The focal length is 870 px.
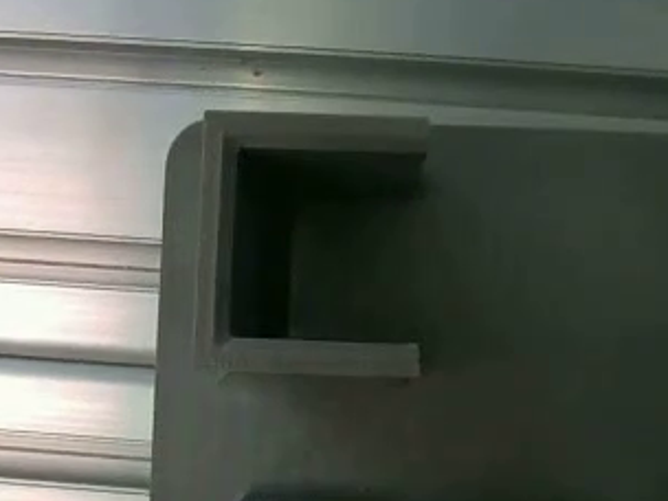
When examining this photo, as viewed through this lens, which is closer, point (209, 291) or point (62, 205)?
point (209, 291)

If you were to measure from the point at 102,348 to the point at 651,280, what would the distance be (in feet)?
0.348

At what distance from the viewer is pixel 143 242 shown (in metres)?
0.172

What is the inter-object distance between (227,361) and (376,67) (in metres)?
0.077

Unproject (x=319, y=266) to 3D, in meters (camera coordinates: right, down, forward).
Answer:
(-0.003, 0.003, 0.164)

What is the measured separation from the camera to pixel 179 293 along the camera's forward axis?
165 mm

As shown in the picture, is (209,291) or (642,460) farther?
(642,460)

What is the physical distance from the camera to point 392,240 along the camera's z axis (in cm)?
16.4

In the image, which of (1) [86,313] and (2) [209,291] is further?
(1) [86,313]

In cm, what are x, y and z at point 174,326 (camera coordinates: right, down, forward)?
(-3.0, 1.4, 16.4)

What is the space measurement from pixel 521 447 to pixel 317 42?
0.088 meters

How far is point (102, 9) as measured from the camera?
179 millimetres

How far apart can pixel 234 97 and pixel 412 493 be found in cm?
8.4

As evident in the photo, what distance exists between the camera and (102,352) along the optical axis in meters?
0.171

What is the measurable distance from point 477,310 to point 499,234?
1.5 cm

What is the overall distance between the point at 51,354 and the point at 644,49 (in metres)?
0.132

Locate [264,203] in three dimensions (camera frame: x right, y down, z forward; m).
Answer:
(-0.012, -0.008, 0.148)

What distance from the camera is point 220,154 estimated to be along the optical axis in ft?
0.423

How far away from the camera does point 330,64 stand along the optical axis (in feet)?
0.580

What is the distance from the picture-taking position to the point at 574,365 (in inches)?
6.30

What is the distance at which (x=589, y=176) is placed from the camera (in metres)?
0.164
